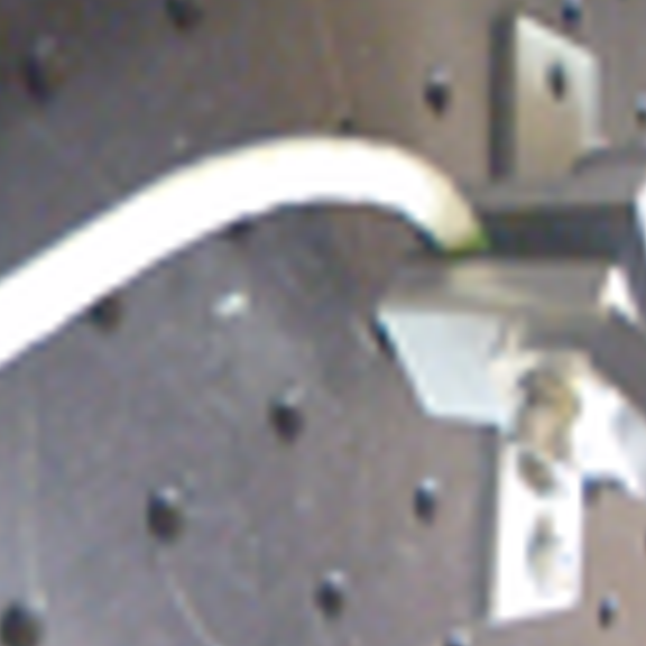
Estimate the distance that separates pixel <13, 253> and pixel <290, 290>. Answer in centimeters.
4.5cm

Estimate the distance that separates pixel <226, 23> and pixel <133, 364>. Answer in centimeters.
3.9cm

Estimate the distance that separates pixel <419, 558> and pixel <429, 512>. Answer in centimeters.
0.7cm

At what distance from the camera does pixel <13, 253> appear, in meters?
0.114m

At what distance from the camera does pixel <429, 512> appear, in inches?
6.5in

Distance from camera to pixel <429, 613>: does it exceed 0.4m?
No

